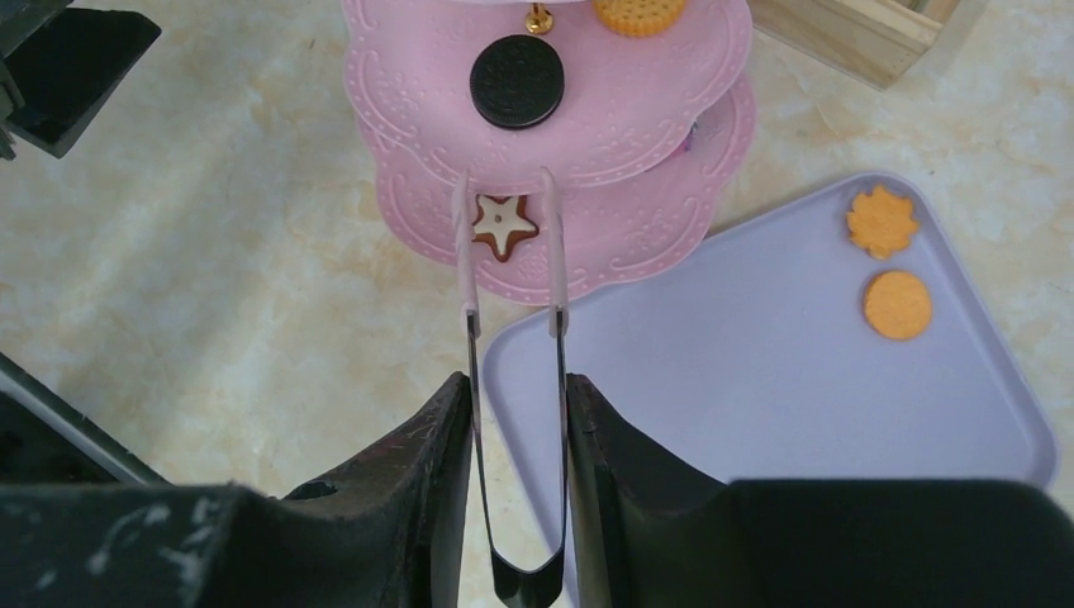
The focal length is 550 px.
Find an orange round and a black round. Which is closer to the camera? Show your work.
Orange round: at (897, 294), depth ≈ 34.3 cm
Black round: at (516, 75), depth ≈ 26.5 cm
Comparison: 26.5 < 34.3
Closer: black round
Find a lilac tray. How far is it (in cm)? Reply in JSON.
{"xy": [728, 348], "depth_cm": 35.5}
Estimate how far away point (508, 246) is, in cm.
36.2
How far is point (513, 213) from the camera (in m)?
0.36
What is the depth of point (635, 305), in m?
0.36
